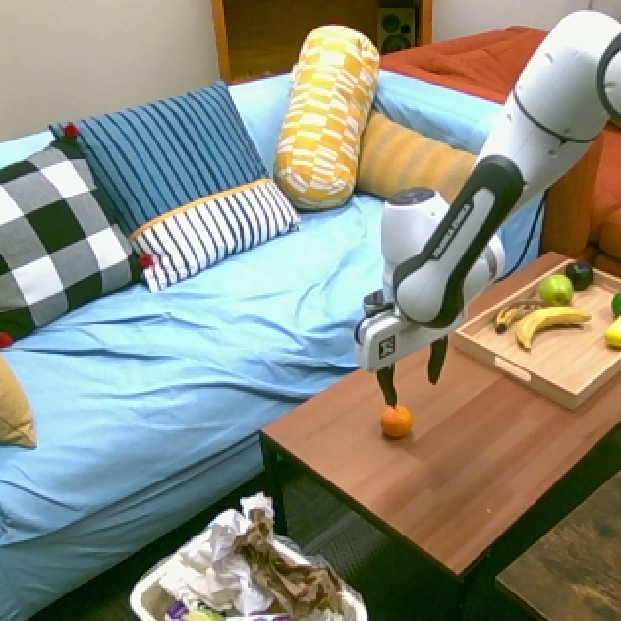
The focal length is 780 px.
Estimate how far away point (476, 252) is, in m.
0.921
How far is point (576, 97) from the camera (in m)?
0.820
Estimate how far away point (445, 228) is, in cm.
92.4
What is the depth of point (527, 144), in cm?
86.1
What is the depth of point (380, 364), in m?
1.147
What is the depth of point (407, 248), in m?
1.062
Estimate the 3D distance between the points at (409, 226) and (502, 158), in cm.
21.1
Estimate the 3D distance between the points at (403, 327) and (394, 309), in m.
0.036
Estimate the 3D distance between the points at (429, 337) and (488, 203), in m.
0.349
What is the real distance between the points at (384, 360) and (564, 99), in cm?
47.7
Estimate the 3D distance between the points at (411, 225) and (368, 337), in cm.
17.7
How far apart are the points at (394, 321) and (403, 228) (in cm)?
14.6
